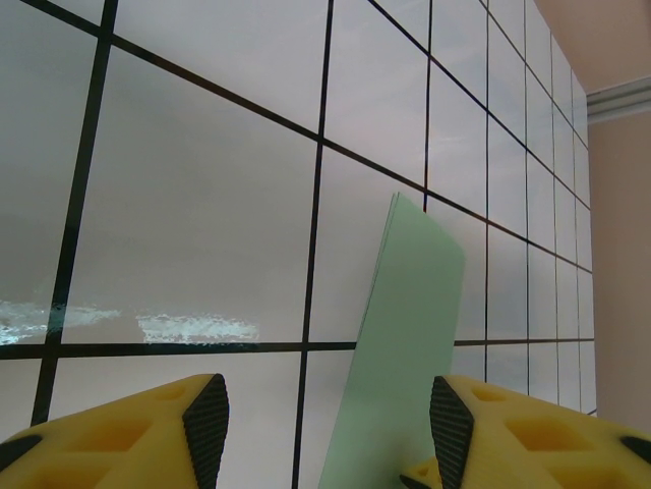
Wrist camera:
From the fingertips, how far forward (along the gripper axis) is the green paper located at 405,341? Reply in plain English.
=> Looks like 4.8in.
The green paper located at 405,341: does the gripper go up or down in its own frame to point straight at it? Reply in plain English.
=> Shift down.
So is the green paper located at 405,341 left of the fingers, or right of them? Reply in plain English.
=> Pretty sure it's right.
